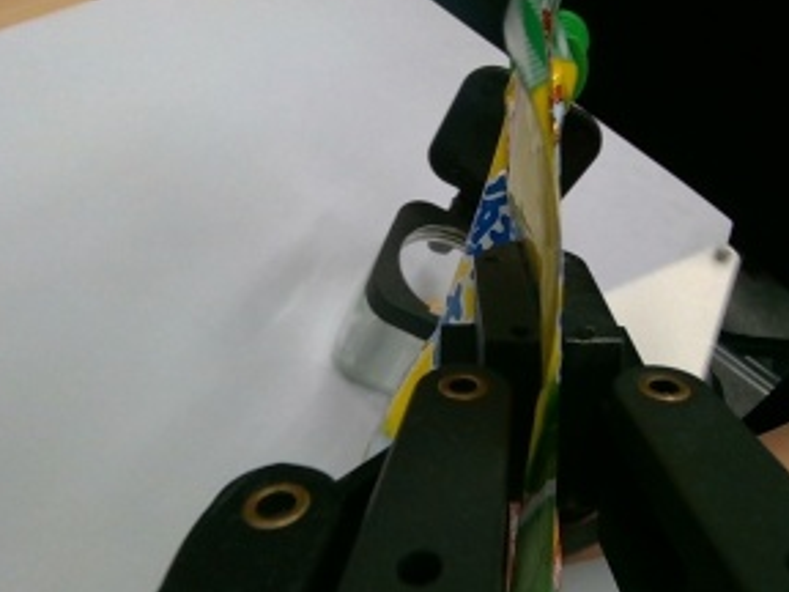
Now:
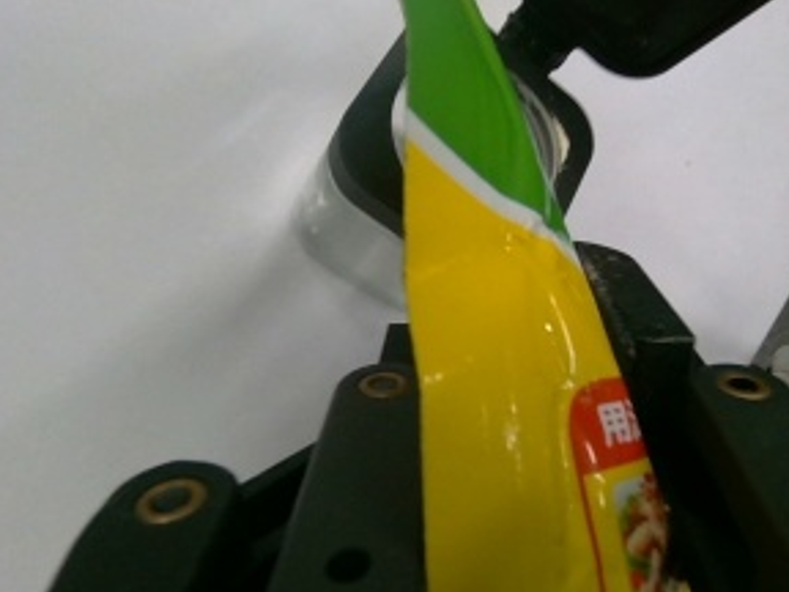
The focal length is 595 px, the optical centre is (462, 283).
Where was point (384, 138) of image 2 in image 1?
[399, 277]
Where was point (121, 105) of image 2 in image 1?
[209, 304]
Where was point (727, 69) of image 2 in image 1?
[603, 210]
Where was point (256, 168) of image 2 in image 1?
[302, 329]
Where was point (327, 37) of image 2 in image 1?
[331, 239]
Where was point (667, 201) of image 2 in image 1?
hidden
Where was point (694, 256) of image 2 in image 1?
hidden
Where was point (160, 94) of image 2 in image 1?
[232, 293]
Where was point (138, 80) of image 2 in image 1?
[217, 287]
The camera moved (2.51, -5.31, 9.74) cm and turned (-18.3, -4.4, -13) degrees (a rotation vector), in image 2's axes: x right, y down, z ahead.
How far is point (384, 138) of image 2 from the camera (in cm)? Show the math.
In image 1: (399, 277)
Lens distortion: small
Corrected for the turn = (399, 277) rotated by (18.3, 4.4, 13) degrees = (468, 72)
Disparity in x = 468 − 384 = 84 px
Pixels from centre = 468 − 462 = 6 px
Depth = (focal length × move right − pixels from centre × move ahead) / disparity = (595 × 2.51 − 6 × 9.74) / 84 = (1493.45 − 58.44) / 84 = 1435.01 / 84 = 17.1 cm
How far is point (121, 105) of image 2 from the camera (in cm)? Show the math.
In image 1: (209, 304)
Lens distortion: small
Corrected for the turn = (209, 304) rotated by (18.3, 4.4, 13) degrees = (273, 58)
Disparity in x = 273 − 121 = 152 px
Pixels from centre = 273 − 462 = -189 px
Depth = (focal length × move right − pixels from centre × move ahead) / disparity = (595 × 2.51 − (-189) × 9.74) / 152 = (1493.45 − (-1840.86)) / 152 = 3334.31 / 152 = 21.9 cm
